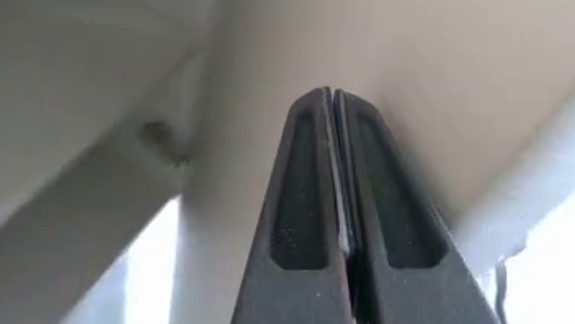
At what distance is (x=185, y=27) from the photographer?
53.0 cm

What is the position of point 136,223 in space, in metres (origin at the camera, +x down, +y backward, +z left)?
(0.079, -0.698, 0.197)

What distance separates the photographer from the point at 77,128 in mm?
433

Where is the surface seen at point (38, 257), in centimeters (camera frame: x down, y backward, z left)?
(11.0, -62.4, 28.9)

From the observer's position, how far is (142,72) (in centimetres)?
49.2

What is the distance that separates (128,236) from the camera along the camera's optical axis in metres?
0.68

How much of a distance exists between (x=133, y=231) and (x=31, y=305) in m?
0.14

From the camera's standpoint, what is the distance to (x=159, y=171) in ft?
2.29

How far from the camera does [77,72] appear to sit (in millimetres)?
463

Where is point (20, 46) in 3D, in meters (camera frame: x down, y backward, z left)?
(-0.100, -0.455, 0.231)

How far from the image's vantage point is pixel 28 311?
1.933 feet

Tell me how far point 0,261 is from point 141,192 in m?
0.19

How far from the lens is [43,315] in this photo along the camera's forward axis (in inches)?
23.34

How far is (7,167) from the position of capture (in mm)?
392
